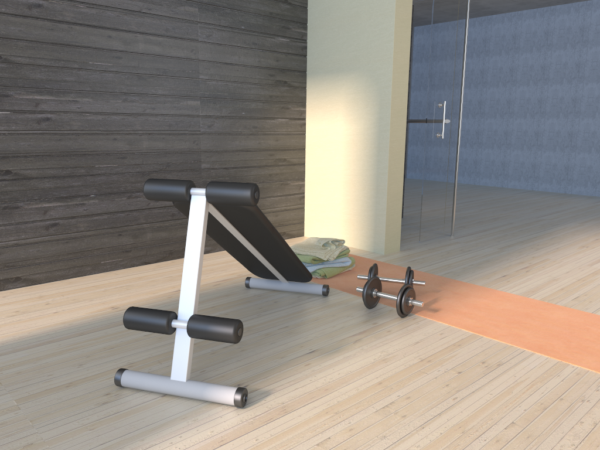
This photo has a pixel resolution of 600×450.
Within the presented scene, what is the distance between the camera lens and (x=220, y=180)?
3879mm

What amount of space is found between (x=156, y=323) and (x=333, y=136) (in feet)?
8.88

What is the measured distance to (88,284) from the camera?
10.2 ft

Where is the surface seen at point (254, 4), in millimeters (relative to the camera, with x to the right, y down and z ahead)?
(-338, -1640, 3864)

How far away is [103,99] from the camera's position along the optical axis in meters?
3.20

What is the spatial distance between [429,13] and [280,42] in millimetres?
1454

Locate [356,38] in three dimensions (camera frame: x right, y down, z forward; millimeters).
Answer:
(423, -1397, 3891)

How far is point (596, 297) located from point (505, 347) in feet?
3.52

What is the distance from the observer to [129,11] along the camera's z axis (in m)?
3.24

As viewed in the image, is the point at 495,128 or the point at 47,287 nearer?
the point at 47,287

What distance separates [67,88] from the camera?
305 cm

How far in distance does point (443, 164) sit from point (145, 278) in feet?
8.49

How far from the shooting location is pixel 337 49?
13.3ft

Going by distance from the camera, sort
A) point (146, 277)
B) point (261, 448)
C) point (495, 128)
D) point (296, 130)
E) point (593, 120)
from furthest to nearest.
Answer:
point (495, 128) → point (593, 120) → point (296, 130) → point (146, 277) → point (261, 448)

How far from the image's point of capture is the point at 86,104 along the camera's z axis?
314 centimetres

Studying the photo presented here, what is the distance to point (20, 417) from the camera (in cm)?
170

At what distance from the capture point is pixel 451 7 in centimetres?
412

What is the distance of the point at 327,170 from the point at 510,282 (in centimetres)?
169

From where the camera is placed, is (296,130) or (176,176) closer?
(176,176)

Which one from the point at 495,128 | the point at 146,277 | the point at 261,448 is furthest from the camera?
the point at 495,128

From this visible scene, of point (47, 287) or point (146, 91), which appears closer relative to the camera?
point (47, 287)

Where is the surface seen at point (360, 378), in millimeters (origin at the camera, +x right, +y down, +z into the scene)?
(232, 590, 1992)

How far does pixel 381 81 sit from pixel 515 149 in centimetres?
547
